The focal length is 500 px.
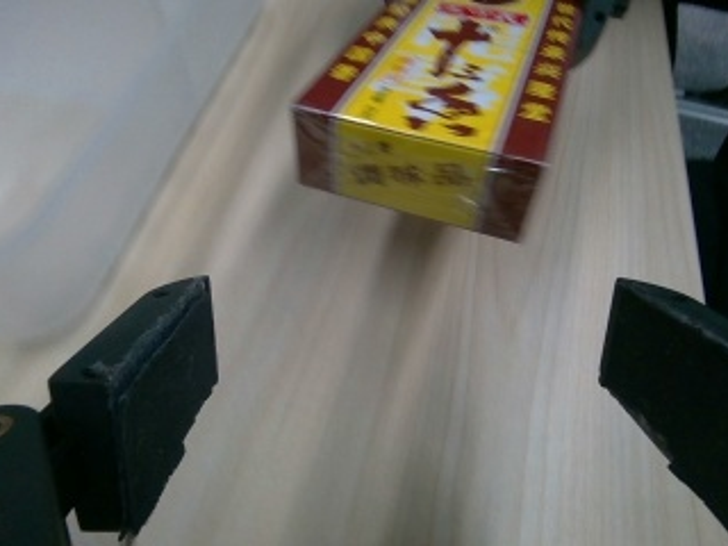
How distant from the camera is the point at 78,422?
2.45 inches

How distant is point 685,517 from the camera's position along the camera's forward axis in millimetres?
139

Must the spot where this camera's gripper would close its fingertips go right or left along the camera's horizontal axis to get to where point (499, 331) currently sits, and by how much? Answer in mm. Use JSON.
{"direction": "right", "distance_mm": 35}

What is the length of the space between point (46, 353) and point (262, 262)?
0.236ft

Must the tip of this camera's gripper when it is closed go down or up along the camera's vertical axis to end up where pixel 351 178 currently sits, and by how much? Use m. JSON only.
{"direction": "up", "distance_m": 0.033}

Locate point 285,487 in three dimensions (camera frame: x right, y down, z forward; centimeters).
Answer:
(-2.2, 5.9, 13.6)

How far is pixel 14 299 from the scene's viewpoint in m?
0.16

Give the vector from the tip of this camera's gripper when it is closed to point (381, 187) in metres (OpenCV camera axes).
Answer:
(-0.006, -0.030, 0.017)

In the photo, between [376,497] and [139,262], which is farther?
[139,262]

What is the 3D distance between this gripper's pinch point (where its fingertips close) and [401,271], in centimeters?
6.4

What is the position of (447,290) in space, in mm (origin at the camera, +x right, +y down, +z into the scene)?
(29, 6, 174)

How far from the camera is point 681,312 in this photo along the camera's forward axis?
0.252 ft

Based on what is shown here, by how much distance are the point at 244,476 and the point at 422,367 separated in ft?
0.20

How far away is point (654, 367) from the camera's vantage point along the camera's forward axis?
81 mm

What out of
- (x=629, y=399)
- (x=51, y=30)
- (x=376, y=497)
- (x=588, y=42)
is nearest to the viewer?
(x=629, y=399)

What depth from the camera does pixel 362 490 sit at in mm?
137

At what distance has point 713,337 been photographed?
70mm

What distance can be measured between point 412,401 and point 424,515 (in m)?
0.03

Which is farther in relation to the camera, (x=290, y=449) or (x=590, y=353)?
(x=590, y=353)

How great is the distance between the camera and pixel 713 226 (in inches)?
12.16

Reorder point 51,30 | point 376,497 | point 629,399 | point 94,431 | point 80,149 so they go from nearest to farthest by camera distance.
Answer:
1. point 94,431
2. point 629,399
3. point 376,497
4. point 80,149
5. point 51,30

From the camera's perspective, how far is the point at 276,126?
0.699 feet

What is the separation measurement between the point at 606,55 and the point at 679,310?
231 mm

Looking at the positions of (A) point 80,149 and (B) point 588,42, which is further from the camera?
(A) point 80,149

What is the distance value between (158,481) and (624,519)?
0.13 metres

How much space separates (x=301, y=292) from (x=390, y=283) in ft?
0.10

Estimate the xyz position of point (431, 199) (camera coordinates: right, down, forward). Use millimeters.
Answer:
(17, -19, 128)
